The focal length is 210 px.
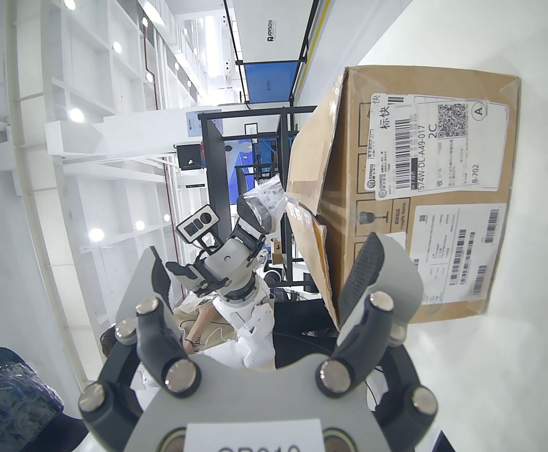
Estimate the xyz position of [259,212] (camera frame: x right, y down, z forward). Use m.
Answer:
(-0.012, -0.016, 0.248)

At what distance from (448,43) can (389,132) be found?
0.19 m

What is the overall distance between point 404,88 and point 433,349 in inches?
13.49

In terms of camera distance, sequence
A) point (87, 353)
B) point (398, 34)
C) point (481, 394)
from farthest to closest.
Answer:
1. point (87, 353)
2. point (398, 34)
3. point (481, 394)

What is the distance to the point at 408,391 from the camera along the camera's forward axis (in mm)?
63

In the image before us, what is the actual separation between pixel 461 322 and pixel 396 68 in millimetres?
292

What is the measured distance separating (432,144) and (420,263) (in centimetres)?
10.9

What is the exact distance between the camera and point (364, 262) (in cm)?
8.8

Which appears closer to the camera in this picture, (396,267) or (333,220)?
(396,267)

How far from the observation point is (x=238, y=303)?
334mm

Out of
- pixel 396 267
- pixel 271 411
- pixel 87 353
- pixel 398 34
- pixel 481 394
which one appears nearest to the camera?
pixel 271 411

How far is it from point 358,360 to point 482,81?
0.24 meters

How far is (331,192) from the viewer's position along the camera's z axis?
20.6 centimetres

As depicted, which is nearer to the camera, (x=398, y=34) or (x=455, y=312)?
(x=455, y=312)

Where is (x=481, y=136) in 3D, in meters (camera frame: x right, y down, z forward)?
(0.185, -0.080, 0.164)

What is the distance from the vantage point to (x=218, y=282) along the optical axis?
0.26 m

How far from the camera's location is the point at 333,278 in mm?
222

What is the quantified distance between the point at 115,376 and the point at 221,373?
36 millimetres

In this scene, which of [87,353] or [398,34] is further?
[87,353]

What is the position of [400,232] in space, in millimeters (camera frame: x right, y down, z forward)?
(121, 5, 186)

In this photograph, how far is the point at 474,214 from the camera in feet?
0.59

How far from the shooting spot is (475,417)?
0.21 meters

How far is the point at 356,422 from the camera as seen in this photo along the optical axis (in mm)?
49
